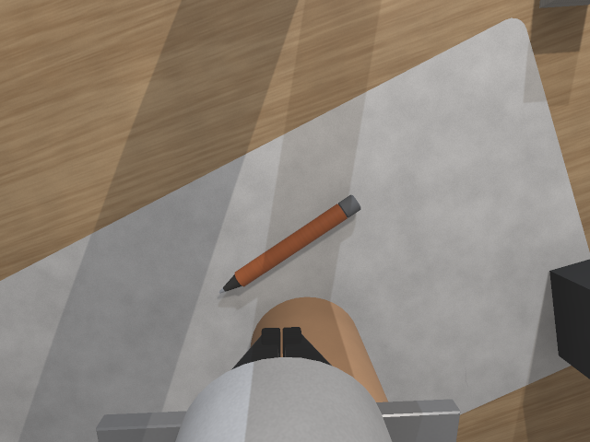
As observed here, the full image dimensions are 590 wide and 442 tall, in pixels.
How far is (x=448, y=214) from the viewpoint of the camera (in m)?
0.25

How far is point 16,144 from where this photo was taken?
22.7 centimetres

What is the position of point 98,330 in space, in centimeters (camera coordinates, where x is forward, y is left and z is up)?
(26.0, 15.7, -8.7)

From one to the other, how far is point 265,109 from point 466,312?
0.23 meters

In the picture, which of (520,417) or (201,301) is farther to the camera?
(520,417)

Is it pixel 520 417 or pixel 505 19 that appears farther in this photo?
pixel 520 417

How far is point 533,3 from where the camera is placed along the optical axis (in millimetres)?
223

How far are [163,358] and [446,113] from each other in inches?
11.48

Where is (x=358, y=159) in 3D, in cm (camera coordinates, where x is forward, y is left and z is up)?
(24.0, -4.6, 4.5)

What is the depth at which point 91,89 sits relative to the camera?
221mm

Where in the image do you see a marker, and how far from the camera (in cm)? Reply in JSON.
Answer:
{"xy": [293, 243], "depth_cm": 23.8}

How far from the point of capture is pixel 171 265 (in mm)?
251

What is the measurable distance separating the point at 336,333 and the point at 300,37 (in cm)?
20.1

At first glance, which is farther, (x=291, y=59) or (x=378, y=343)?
(x=378, y=343)

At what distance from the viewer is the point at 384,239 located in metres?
0.26

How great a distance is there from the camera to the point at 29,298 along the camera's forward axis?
25.1 cm

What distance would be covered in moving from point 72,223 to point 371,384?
0.23 meters

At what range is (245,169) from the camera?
23.7 cm
